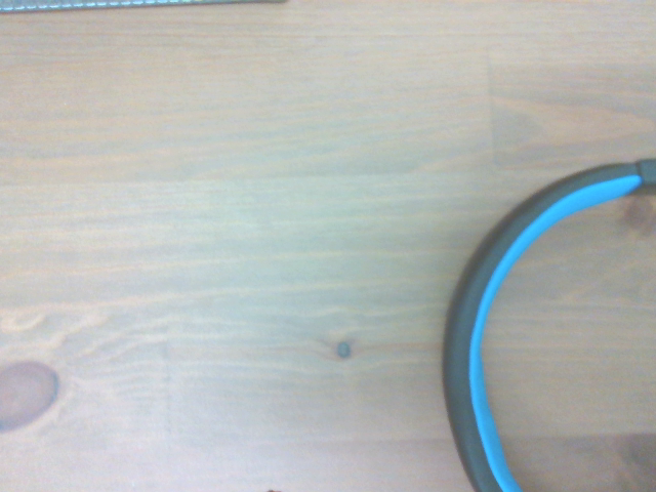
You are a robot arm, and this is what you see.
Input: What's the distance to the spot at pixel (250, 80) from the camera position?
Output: Approx. 23.1 centimetres.
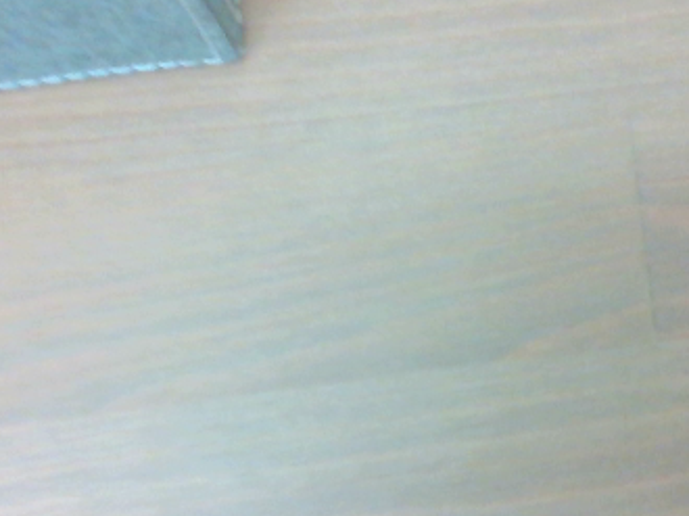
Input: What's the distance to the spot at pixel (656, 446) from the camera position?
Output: Approx. 24.4 centimetres.
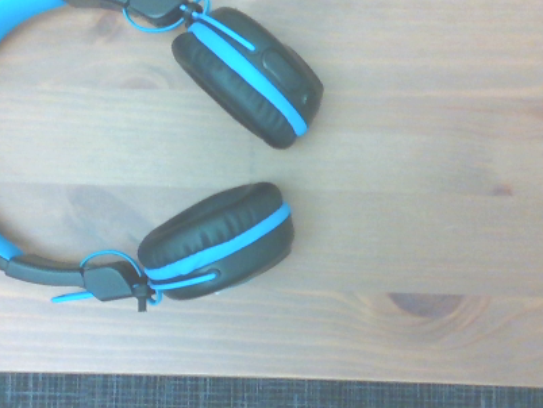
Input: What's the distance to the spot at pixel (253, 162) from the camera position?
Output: Approx. 38.3 centimetres.
